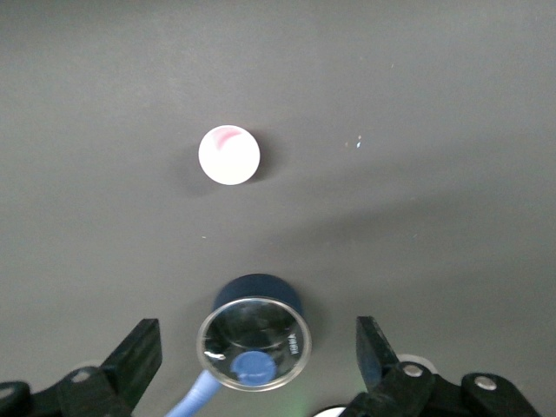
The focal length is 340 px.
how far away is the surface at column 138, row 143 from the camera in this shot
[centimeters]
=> About 49.8 cm
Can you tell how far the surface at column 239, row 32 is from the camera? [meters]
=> About 0.460 m
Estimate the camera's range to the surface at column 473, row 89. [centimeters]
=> About 49.1 cm
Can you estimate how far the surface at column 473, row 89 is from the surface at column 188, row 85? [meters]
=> About 0.417 m
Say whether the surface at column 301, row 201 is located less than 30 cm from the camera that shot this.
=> No
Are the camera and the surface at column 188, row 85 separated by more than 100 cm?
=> No
